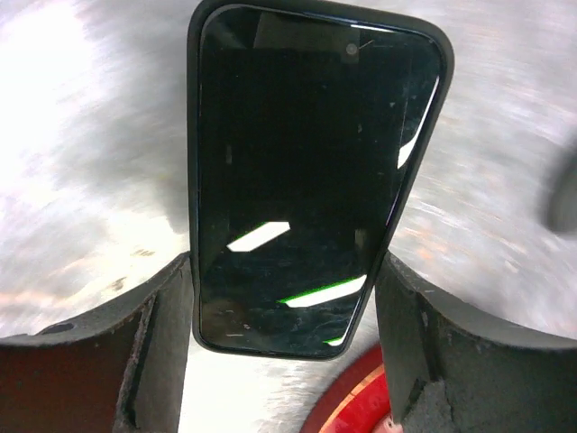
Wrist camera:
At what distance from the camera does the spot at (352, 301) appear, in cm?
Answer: roughly 15 cm
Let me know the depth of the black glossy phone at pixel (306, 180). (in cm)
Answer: roughly 12 cm
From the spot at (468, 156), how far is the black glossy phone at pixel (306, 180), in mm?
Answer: roughly 210 mm
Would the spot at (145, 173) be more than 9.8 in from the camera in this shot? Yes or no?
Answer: no
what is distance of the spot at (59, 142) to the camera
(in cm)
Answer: roughly 16 cm
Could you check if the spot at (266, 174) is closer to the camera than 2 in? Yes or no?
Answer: no
